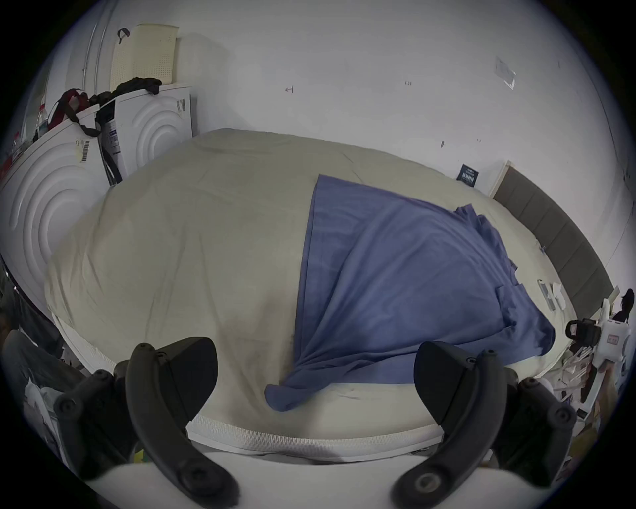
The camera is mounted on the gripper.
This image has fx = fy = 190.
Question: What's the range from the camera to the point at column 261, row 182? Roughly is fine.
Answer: about 0.42 meters

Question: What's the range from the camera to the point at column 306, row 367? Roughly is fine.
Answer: about 0.17 meters

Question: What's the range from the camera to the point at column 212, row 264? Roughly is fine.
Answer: about 0.24 meters

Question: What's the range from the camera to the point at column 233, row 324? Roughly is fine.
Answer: about 0.19 meters

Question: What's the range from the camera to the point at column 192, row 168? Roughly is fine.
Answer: about 0.44 meters

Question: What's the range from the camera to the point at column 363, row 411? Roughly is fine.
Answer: about 0.15 meters

